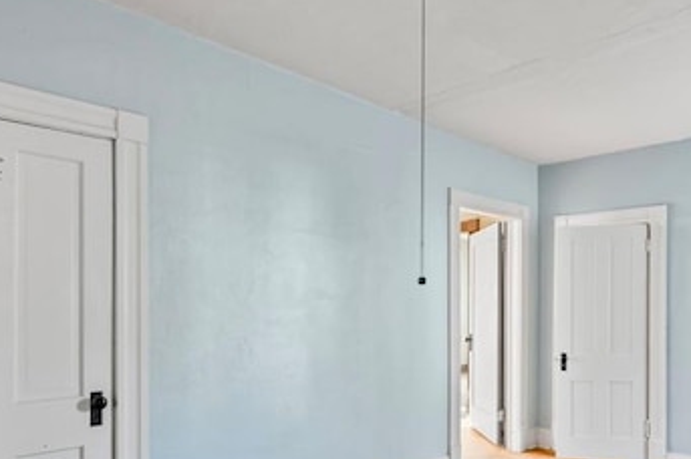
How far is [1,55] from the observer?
8.71ft

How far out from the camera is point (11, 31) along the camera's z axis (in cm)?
268

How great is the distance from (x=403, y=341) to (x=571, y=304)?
1766 mm

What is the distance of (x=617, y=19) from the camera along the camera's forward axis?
2662mm

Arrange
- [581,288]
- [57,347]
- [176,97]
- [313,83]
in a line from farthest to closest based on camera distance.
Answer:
[581,288], [313,83], [176,97], [57,347]

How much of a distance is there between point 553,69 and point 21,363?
3.01 metres

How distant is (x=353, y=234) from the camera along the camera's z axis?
3.82 meters

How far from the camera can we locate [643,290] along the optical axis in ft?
14.4

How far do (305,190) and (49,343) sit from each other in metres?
1.58

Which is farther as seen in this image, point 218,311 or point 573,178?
point 573,178

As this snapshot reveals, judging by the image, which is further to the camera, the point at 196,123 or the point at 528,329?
the point at 528,329

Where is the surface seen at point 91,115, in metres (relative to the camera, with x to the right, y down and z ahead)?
(-1.09, -0.48, 2.84)

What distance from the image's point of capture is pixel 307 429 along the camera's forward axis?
3438 mm

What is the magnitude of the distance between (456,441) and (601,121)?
2671 mm

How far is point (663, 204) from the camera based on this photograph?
439 centimetres

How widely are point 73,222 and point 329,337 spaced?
154cm

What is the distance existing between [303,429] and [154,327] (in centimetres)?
110

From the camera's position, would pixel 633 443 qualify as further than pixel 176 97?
Yes

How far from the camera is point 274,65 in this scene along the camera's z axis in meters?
3.52

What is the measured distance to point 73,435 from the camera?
2649mm

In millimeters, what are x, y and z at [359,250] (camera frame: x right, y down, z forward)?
(115, 153, 3846)

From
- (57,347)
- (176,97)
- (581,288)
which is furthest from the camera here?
(581,288)

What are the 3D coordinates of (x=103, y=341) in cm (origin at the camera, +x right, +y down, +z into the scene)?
(-107, 53, 277)
